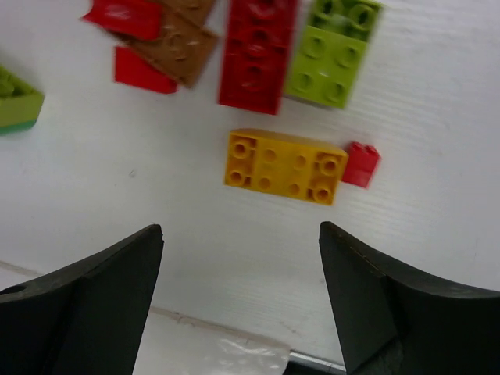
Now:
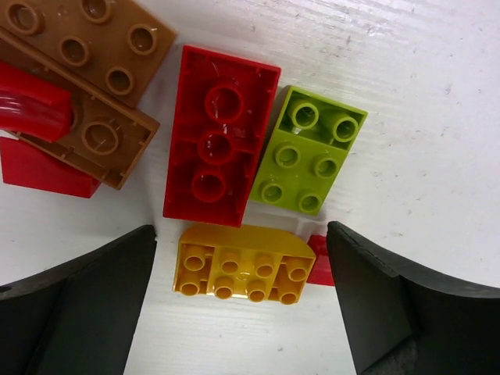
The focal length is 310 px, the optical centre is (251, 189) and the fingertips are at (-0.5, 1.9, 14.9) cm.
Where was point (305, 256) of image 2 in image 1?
[338, 153]
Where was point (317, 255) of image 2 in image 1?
[350, 155]
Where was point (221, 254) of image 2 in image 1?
[263, 146]
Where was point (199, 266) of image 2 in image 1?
[244, 154]
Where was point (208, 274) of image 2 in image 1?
[252, 165]
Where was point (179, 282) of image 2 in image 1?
[228, 170]
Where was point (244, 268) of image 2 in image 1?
[282, 161]
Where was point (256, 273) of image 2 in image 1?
[293, 165]
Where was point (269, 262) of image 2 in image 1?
[304, 154]
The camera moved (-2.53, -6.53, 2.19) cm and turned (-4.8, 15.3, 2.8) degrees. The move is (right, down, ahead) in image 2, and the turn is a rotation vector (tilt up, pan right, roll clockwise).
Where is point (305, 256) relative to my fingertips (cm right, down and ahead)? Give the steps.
Same point in image 1: (338, 153)
Lens distortion: small
Corrected for the turn = (338, 153) rotated by (4.8, -15.3, -2.8) degrees = (251, 126)
Parallax in y = 126 - 256 = -130 px
Pixels from centre = 126 - 189 = -63 px
Depth = (focal length × move down - pixels from centre × move ahead) / parallax = (310 × (-6.53) - (-63) × 2.19) / (-130) = (-2024.3 - (-137.97)) / (-130) = -1886.33 / (-130) = 14.5 cm
Right of the camera = (x - centre x) × depth / focal length = (305 - 251) × 14.5 / 310 = 2.5 cm
Down from the camera = (y - centre y) × depth / focal length = (256 - 189) × 14.5 / 310 = 3.1 cm
From the fingertips = (right, down, depth) - fingertips = (2.5, 3.1, 14.5) - (-0.5, 1.9, 14.9) = (3.0, 1.2, -0.4) cm
Would the fingertips close on that exact spot? maybe
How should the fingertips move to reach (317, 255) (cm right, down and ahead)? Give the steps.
Same point in image 1: (350, 155)
Lens distortion: small
Corrected for the turn = (350, 155) rotated by (4.8, -15.3, -2.8) degrees = (262, 128)
Parallax in y = 128 - 255 = -127 px
Pixels from centre = 128 - 189 = -61 px
Depth = (focal length × move down - pixels from centre × move ahead) / parallax = (310 × (-6.53) - (-61) × 2.19) / (-127) = (-2024.3 - (-133.59)) / (-127) = -1890.71 / (-127) = 14.9 cm
Right of the camera = (x - centre x) × depth / focal length = (317 - 251) × 14.9 / 310 = 3.2 cm
Down from the camera = (y - centre y) × depth / focal length = (255 - 189) × 14.9 / 310 = 3.2 cm
From the fingertips = (right, down, depth) - fingertips = (3.2, 3.2, 14.9) - (-0.5, 1.9, 14.9) = (3.7, 1.3, 0.0) cm
Would the fingertips close on that exact spot? maybe
